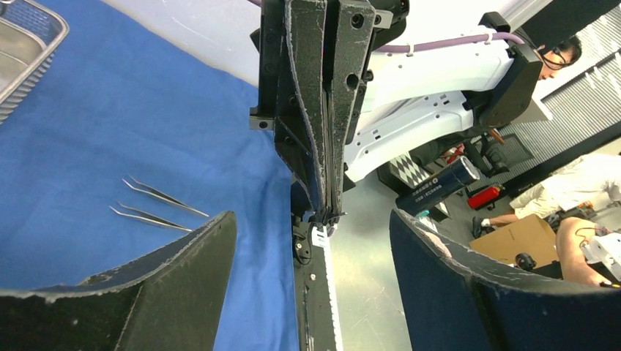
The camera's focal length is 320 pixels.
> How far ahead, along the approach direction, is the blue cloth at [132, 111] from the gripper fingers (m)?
0.290 m
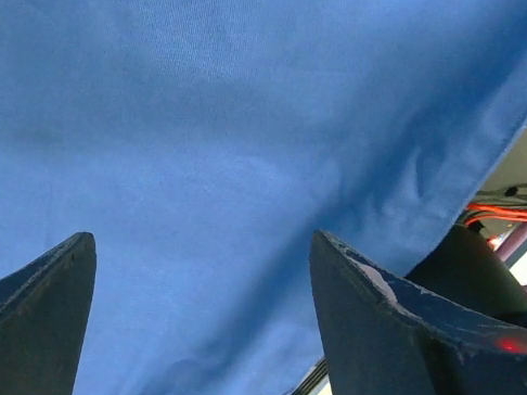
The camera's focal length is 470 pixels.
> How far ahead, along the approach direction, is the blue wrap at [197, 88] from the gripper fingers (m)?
0.061 m
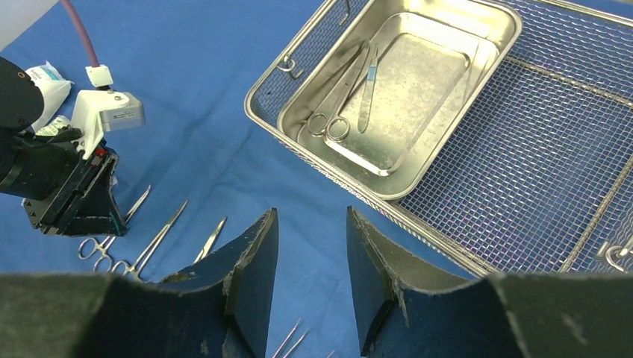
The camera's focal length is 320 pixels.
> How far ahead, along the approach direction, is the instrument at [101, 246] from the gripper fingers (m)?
0.106 m
